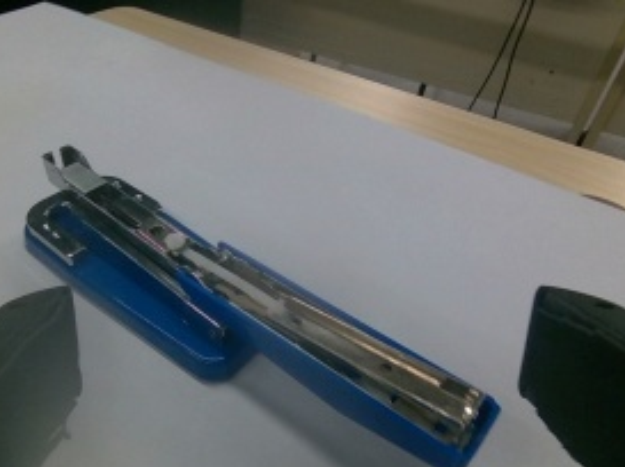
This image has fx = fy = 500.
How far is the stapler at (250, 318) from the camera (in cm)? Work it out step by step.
Actual size ≈ 4.5 cm
Edge pixels: (214, 380), (276, 276)
Size in pixels = sqrt((276 - 214)^2 + (380 - 276)^2) = 121 px
Depth = focal length * actual size / size in pixels = 500 * 4.5 / 121 = 18.6 cm
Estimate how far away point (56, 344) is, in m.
0.082
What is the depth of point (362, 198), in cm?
27.2
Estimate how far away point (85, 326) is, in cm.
20.6
